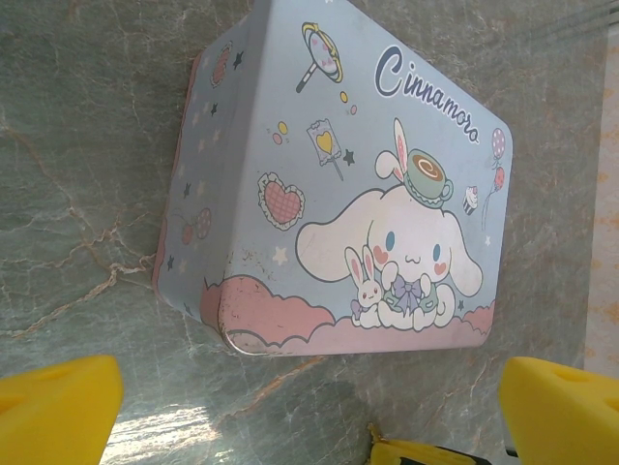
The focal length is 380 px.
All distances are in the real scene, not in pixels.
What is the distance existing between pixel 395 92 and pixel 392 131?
0.053 feet

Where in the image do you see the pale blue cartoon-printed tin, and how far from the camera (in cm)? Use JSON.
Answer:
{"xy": [338, 174], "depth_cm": 13.9}

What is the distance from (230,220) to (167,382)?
0.346 ft

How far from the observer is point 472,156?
19.5 centimetres

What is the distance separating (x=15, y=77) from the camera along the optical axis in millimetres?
139

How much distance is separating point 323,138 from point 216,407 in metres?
0.146

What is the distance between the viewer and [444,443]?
33.1 cm

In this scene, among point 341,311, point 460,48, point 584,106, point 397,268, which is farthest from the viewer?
point 584,106

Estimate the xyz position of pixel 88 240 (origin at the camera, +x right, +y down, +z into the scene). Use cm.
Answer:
(-8.9, 0.3, 15.5)

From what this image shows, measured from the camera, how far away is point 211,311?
0.115m

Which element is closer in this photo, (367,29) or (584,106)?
(367,29)

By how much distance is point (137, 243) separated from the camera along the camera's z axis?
16.7cm

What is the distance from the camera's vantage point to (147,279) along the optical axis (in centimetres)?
17.0

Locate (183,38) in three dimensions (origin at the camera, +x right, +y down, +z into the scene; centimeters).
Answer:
(-5.7, -9.1, 17.6)

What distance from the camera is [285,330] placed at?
126mm

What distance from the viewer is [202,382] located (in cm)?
18.9

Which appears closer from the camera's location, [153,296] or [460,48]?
[153,296]

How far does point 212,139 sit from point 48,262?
0.080 m
